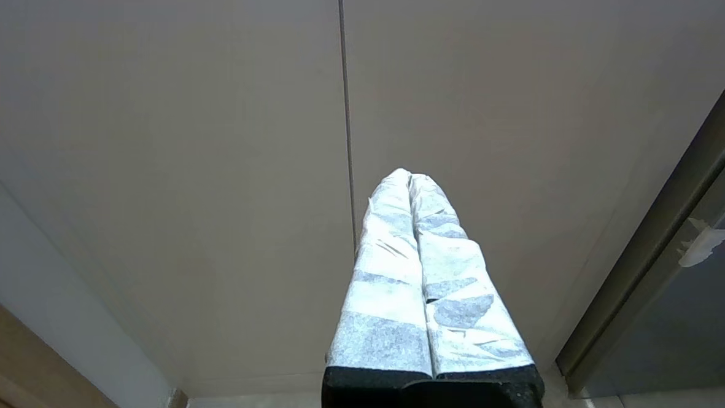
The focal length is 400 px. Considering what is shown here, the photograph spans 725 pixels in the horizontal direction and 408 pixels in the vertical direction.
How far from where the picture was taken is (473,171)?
0.748 m

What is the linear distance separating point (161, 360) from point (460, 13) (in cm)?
123.9

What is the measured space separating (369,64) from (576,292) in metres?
0.924

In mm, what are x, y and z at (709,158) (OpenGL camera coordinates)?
(689, 91, -760)

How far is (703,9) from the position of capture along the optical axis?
568 millimetres

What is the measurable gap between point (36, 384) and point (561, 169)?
3.852 feet

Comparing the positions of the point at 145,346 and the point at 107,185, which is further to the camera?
the point at 145,346

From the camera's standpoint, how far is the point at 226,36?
55.6cm

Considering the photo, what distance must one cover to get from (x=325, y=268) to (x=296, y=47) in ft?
1.671

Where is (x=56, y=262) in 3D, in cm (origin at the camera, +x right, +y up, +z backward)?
(-67.2, -12.9, -88.3)

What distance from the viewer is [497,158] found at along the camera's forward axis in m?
0.729

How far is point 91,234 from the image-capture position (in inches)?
32.42

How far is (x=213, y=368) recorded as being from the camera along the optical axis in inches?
49.11

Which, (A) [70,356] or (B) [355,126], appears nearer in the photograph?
(B) [355,126]

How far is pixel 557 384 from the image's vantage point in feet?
4.590

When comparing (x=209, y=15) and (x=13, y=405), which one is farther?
(x=13, y=405)

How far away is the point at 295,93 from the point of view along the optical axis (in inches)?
24.28

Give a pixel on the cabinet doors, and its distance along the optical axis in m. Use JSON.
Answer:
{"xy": [226, 136], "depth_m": 0.665}
